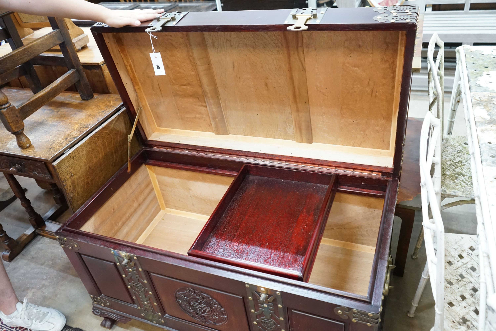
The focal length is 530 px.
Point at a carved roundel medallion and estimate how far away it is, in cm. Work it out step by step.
Pixel: (201, 306)
Endpoints: (175, 291), (226, 321)
Apparent size = √((226 - 175)² + (321 - 291)²) = 59 px
True size ≈ 17.3 cm
Distance = focal length × true size / apparent size = 530 × 17.3 / 59 = 155.4 cm
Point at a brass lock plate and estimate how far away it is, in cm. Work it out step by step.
Pixel: (165, 20)
Endpoints: (145, 30), (188, 11)
Apparent size = √((188 - 145)² + (30 - 11)²) = 47 px
True size ≈ 13.8 cm
Distance = focal length × true size / apparent size = 530 × 13.8 / 47 = 155.6 cm
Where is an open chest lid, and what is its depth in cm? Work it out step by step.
Pixel: (273, 85)
Endpoints: (111, 75), (406, 92)
Apparent size = √((406 - 111)² + (92 - 75)²) = 295 px
True size ≈ 90.7 cm
Distance = focal length × true size / apparent size = 530 × 90.7 / 295 = 163.0 cm
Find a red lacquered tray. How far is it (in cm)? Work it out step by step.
Pixel: (270, 221)
Endpoints: (191, 255), (337, 188)
Apparent size = √((337 - 191)² + (255 - 188)²) = 161 px
True size ≈ 50.1 cm
Distance = focal length × true size / apparent size = 530 × 50.1 / 161 = 164.9 cm
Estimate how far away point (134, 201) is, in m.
1.92
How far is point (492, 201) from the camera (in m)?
1.26
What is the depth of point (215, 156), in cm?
181.5
